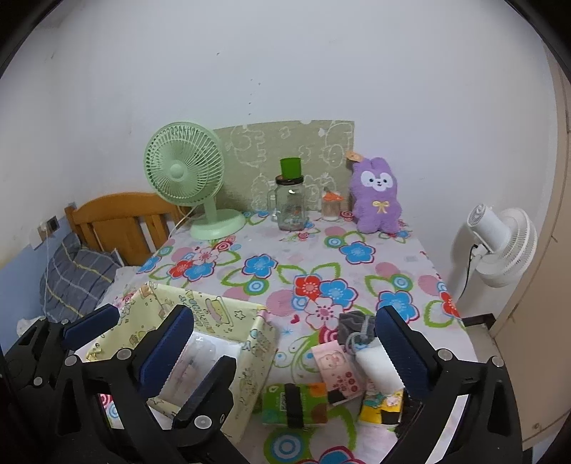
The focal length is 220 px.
Which of point (210, 384) and point (424, 284) is at the front, depth-wise? Point (210, 384)
distance camera point (249, 258) Roughly 19.4 inches
Please tell me the depth of point (156, 326) as seen from the camera. Roughly 11.4 inches
how far away is point (291, 258) from the camera in this shot Roughly 19.0 inches
Guess how far point (319, 248) is from the lens. Roughly 20.0 inches
